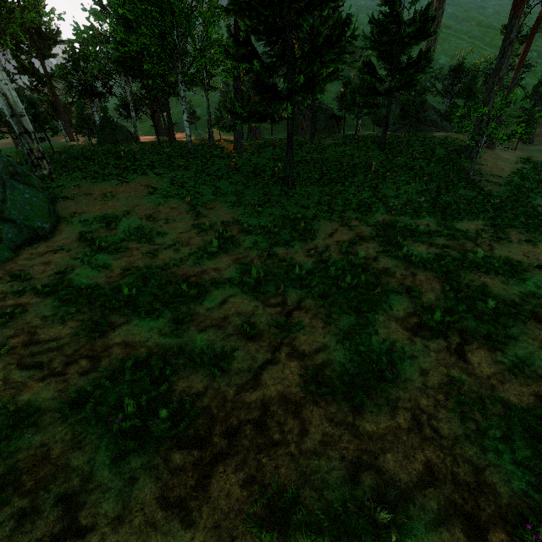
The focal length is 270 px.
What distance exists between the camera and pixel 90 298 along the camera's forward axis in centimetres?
873

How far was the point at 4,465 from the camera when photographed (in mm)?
4324

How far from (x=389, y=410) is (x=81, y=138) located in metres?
66.6

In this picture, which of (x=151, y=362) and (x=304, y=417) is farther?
(x=151, y=362)

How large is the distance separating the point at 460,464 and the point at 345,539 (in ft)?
7.41

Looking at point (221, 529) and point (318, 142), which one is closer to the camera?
point (221, 529)

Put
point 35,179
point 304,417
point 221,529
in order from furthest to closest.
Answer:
point 35,179 → point 304,417 → point 221,529

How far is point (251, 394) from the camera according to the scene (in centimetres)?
565

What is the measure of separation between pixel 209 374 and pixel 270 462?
2257 mm

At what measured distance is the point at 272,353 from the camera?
21.6 ft

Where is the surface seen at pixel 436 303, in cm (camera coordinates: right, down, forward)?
(487, 96, 797)

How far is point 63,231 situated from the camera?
12.8 metres

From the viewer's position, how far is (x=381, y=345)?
6668 mm

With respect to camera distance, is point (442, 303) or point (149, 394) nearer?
point (149, 394)

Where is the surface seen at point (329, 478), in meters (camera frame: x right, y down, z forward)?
(0.94, 3.32, 4.32)

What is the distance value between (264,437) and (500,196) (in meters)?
20.6

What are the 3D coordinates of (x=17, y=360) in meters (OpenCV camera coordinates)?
(-5.85, 2.06, 6.25)

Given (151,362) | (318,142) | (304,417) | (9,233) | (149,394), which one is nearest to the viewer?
(304,417)

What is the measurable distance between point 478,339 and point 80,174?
20.7m

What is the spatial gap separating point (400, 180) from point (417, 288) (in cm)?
1252

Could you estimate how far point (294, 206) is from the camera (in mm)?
15227

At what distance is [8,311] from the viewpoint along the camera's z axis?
305 inches

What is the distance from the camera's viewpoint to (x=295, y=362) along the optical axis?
6.34 meters
